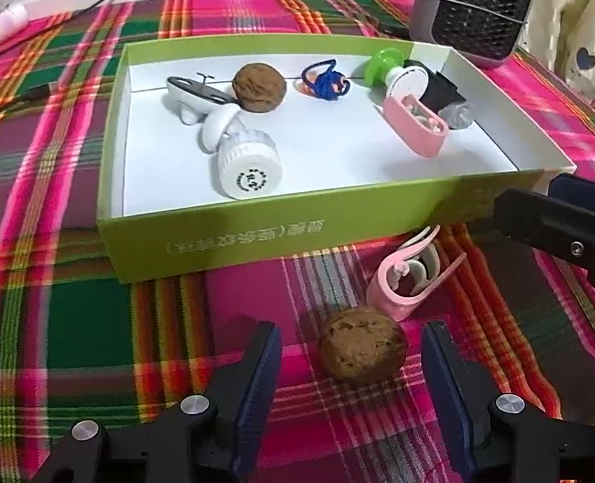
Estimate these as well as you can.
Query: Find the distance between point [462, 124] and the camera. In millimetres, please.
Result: 235 mm
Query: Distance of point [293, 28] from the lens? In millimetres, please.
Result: 313 mm
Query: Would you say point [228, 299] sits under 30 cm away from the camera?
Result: yes
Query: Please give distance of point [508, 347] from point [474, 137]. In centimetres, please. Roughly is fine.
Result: 16 cm
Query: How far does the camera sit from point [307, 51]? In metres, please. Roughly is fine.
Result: 0.23 m
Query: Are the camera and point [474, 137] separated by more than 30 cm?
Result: no
